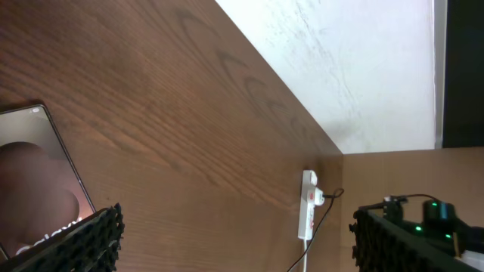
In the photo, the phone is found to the left of the gripper.
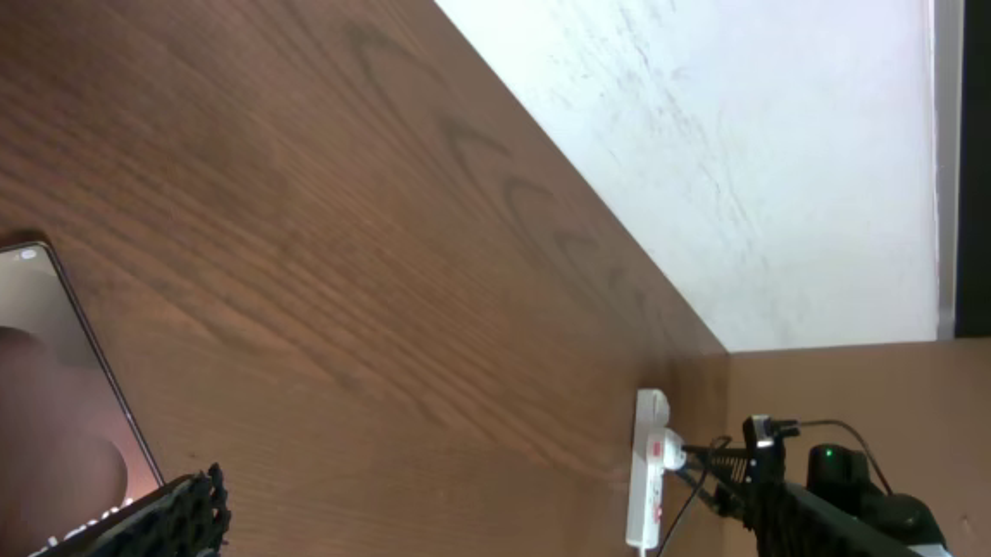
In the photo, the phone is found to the left of the gripper.
